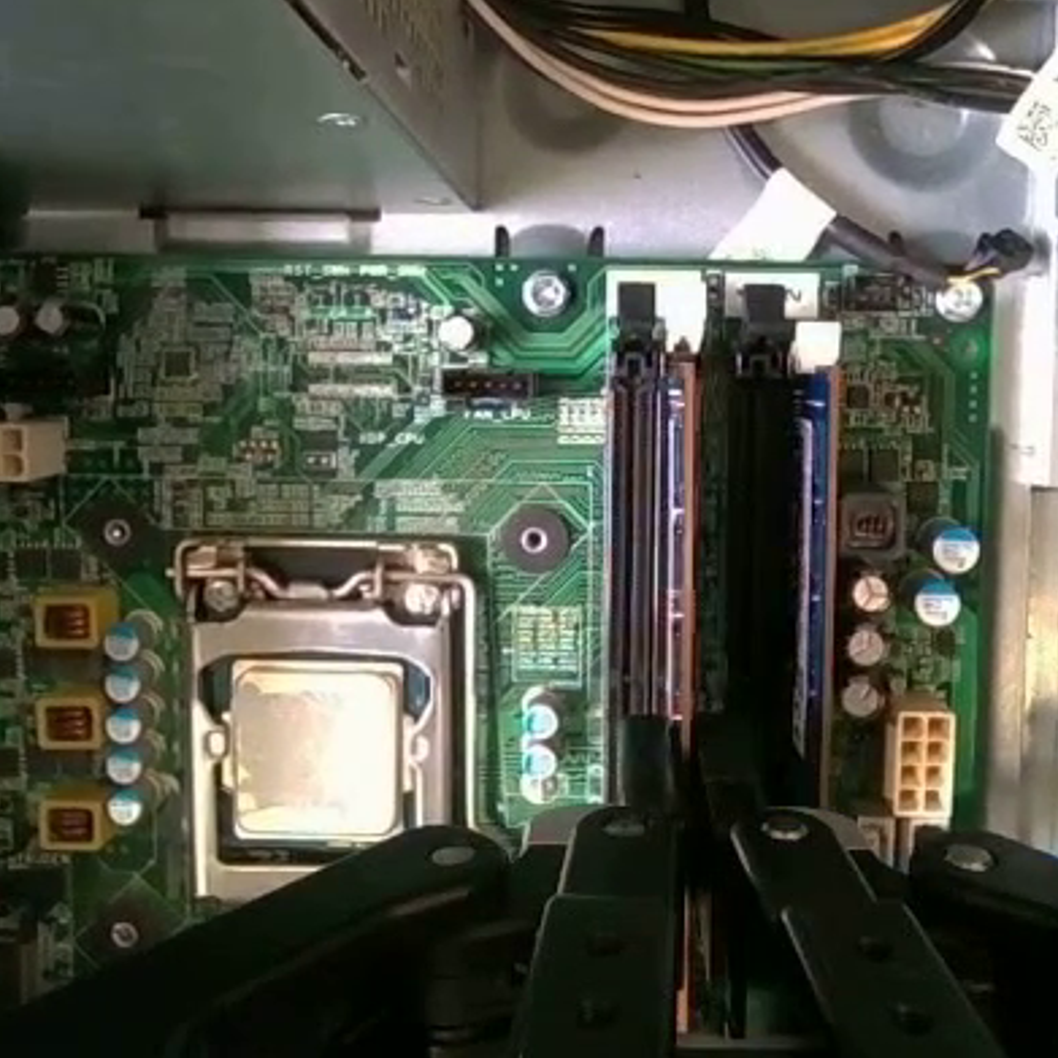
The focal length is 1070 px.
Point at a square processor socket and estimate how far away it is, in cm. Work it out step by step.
Position in the image: (312, 726)
Endpoints: (316, 661), (316, 842)
Size in the image = 842 - 661 = 181 px
Actual size: about 3.3 cm
Distance = focal length * actual size / size in the image = 1070 * 3.3 / 181 = 19.5 cm
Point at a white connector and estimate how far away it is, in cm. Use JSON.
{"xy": [6, 450], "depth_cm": 17.8}
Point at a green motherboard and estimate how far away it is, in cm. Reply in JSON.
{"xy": [174, 577], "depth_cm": 18.8}
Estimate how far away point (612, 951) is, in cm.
8.5
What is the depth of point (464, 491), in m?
0.190
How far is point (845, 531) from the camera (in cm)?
18.3
